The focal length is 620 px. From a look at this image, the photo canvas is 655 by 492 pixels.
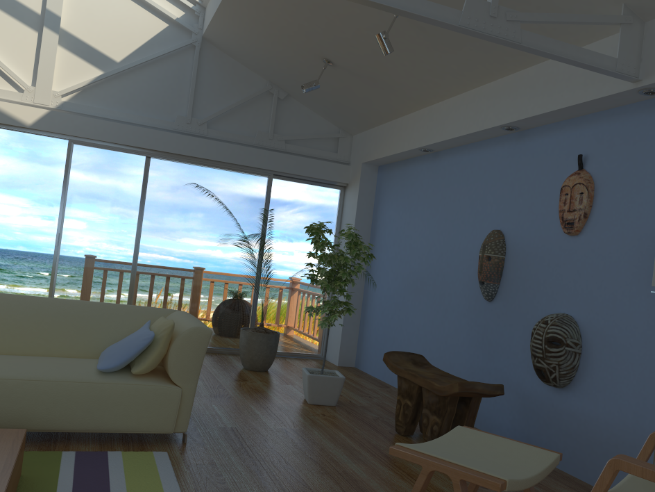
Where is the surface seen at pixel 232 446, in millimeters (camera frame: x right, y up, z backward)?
(-527, -1113, -3409)

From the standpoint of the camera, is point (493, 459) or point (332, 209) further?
point (332, 209)

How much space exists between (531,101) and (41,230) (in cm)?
1041

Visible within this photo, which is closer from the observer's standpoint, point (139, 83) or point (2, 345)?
point (2, 345)

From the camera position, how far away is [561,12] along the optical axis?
11.6 feet

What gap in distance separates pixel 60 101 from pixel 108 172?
0.79 m

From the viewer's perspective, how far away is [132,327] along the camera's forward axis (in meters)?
3.83

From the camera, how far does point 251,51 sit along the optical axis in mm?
6132

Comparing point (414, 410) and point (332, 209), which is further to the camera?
point (332, 209)

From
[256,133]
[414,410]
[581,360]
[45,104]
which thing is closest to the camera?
[581,360]

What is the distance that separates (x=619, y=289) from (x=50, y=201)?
11.0m

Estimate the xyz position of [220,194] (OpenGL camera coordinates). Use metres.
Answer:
(-1.13, 0.54, -6.49)

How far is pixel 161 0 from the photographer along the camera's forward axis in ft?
20.6

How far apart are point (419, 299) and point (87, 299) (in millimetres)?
3229

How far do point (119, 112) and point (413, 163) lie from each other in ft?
9.63

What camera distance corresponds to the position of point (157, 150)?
6191 mm

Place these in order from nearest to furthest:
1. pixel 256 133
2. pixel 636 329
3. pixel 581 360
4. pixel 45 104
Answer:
pixel 636 329
pixel 581 360
pixel 45 104
pixel 256 133

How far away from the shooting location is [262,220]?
6.10m

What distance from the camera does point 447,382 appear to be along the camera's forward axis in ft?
12.3

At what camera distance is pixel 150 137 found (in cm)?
616

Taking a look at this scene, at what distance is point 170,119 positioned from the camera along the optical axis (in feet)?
20.8

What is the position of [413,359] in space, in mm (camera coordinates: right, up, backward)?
(615, -815, -4410)

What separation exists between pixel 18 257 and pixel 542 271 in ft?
34.7
